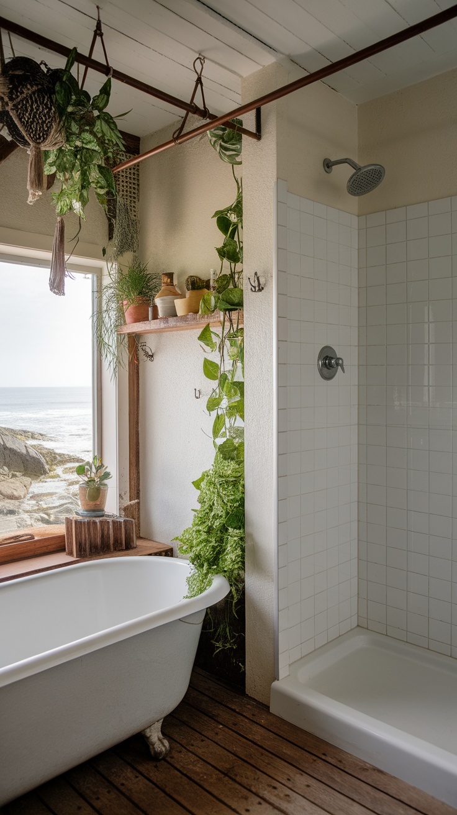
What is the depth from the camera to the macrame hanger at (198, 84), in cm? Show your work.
Edges: (200, 54), (175, 142)
Real size parallel to the image plane ~ 36.0 cm
Size in pixels = sqrt((200 - 175)**2 + (142 - 54)**2) = 91 px
Focal length ~ 580 px
Depth = focal length * real size / size in pixels = 580 * 36.0 / 91 = 229.5 cm
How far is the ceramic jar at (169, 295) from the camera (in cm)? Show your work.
Edges: (172, 272), (160, 318)
Real size parallel to the image plane ~ 24.2 cm
Size in pixels = sqrt((172 - 160)**2 + (318 - 272)**2) = 48 px
Depth = focal length * real size / size in pixels = 580 * 24.2 / 48 = 292.4 cm
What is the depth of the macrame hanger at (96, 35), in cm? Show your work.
Edges: (99, 6), (82, 89)
Real size parallel to the image plane ~ 29.8 cm
Size in pixels = sqrt((99 - 82)**2 + (89 - 6)**2) = 85 px
Depth = focal length * real size / size in pixels = 580 * 29.8 / 85 = 203.3 cm
